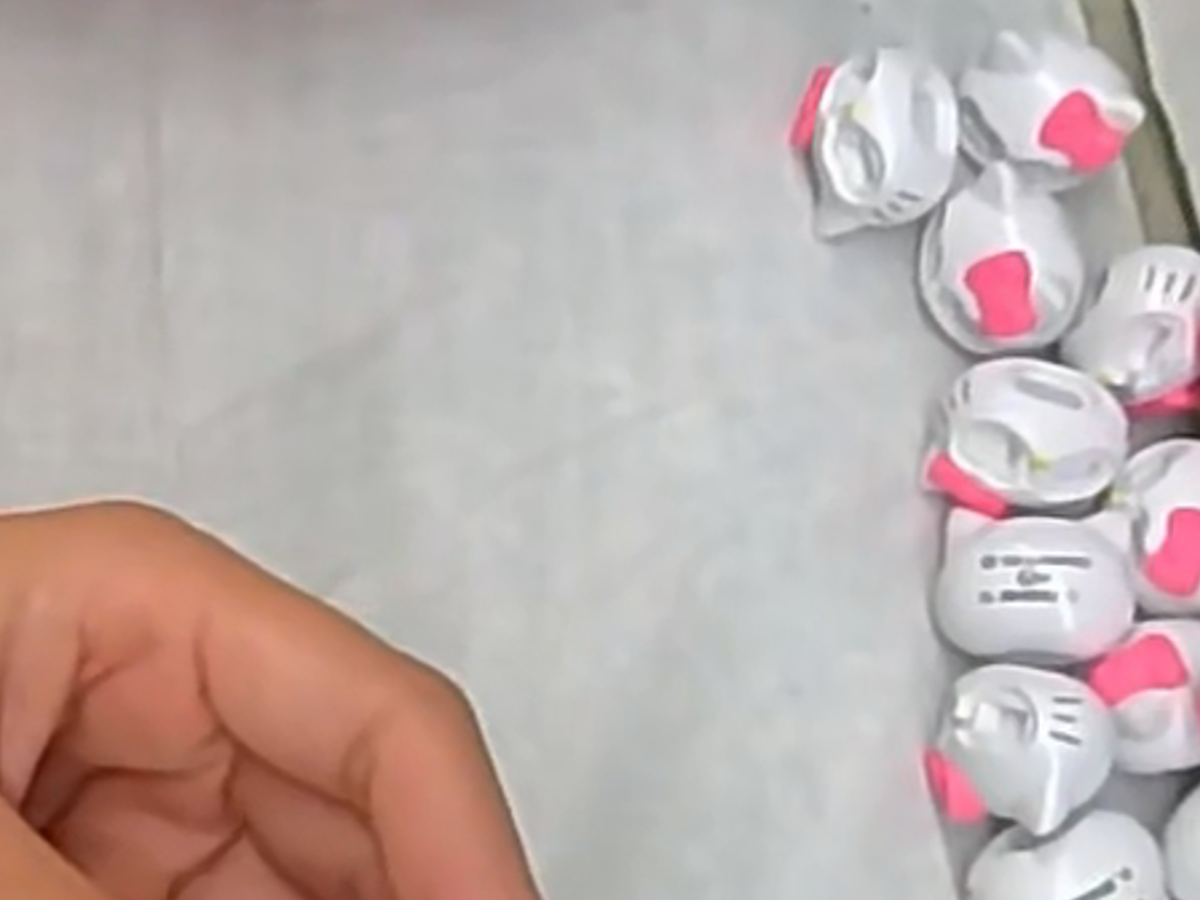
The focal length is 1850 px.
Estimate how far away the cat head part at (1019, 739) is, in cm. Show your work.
Edges: (925, 750), (1115, 750)
Physical size ≈ 2.6 cm
Size in pixels = 1115 − 925 = 190 px
Depth = focal length × physical size / size in pixels = 1850 × 2.6 / 190 = 25.3 cm
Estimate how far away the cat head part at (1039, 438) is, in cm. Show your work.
Edges: (928, 447), (1129, 446)
Physical size ≈ 2.8 cm
Size in pixels = √((1129 − 928)² + (447 − 446)²) = 201 px
Depth = focal length × physical size / size in pixels = 1850 × 2.8 / 201 = 25.8 cm
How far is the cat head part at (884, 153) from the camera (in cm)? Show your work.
Edges: (874, 50), (874, 228)
Physical size ≈ 2.6 cm
Size in pixels = 228 − 50 = 178 px
Depth = focal length × physical size / size in pixels = 1850 × 2.6 / 178 = 27.0 cm
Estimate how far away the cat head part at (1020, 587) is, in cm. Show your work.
Edges: (930, 600), (1136, 600)
Physical size ≈ 2.9 cm
Size in pixels = 1136 − 930 = 206 px
Depth = focal length × physical size / size in pixels = 1850 × 2.9 / 206 = 26.0 cm
